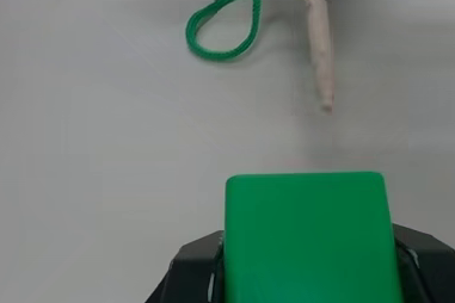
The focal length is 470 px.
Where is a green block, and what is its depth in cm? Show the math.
Position in the image: (312, 266)
Endpoints: (225, 269), (397, 263)
Size in the image = √((397 − 225)² + (269 − 263)²) = 172 px
True size ≈ 2.8 cm
Distance from the camera = focal length × true size / size in the image = 470 × 2.8 / 172 = 7.7 cm
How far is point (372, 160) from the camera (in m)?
0.12
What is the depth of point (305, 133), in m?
0.13
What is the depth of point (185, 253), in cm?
7.8
